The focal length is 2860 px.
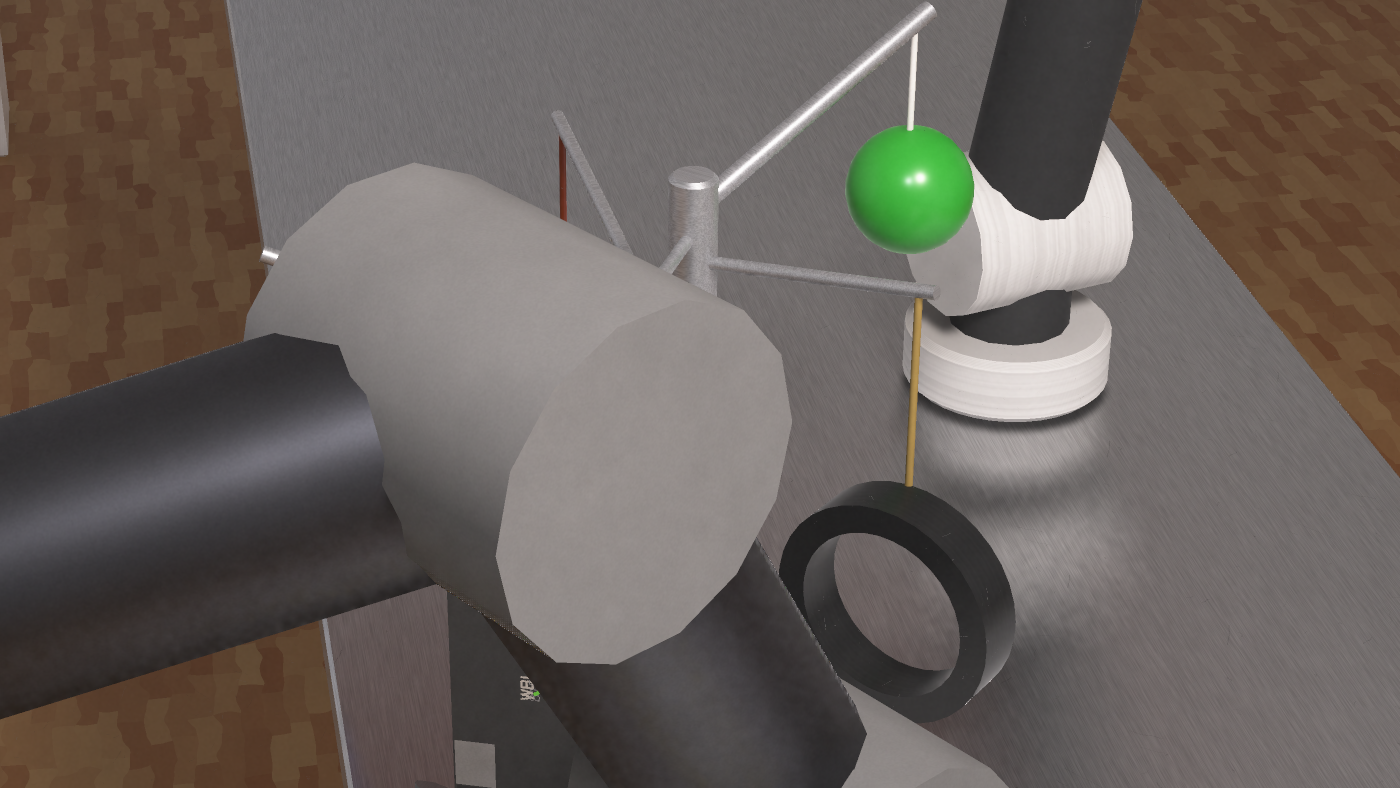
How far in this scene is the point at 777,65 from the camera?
6.202 feet

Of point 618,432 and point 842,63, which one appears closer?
point 618,432

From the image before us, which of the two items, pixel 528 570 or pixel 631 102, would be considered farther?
pixel 631 102

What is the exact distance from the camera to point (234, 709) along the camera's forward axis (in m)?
2.411

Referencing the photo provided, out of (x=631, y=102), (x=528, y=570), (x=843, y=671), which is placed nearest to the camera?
(x=528, y=570)

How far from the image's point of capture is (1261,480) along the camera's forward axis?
4.689ft

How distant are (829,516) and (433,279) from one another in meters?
0.507

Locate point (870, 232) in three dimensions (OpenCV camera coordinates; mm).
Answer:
(74, -71, 1249)

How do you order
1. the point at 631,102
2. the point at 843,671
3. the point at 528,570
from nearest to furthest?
1. the point at 528,570
2. the point at 843,671
3. the point at 631,102

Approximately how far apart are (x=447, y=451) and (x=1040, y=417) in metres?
0.840

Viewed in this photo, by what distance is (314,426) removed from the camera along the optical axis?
68.6cm

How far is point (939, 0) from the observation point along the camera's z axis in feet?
6.547

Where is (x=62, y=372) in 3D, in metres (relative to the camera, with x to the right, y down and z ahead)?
(-0.651, -0.022, 2.921)

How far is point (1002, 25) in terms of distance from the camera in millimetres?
1393

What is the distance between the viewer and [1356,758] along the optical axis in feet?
4.024

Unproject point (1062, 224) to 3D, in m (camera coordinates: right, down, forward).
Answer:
(0.183, -0.085, 1.442)

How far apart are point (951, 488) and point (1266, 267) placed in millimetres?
1820

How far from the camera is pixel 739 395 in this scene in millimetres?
699

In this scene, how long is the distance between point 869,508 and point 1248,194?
7.389 ft

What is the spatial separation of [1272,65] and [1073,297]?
88.04 inches

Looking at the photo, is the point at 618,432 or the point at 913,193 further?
the point at 913,193

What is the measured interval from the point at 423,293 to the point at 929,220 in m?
0.575

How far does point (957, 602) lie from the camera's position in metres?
1.156
